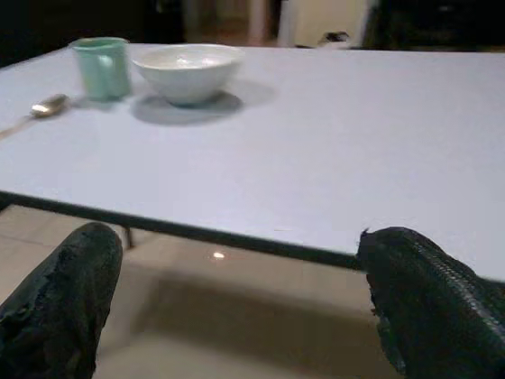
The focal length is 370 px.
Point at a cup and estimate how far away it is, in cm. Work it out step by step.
Position in the image: (101, 56)
Edges: (80, 70), (128, 67)
Apparent size = √((128 − 80)² + (70 − 67)²) = 48 px
Actual size ≈ 7.1 cm
Depth = focal length × actual size ÷ apparent size = 370 × 7.1 ÷ 48 = 54.7 cm
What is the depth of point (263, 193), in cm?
32.6
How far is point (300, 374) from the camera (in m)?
0.901
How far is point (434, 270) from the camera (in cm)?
7.4
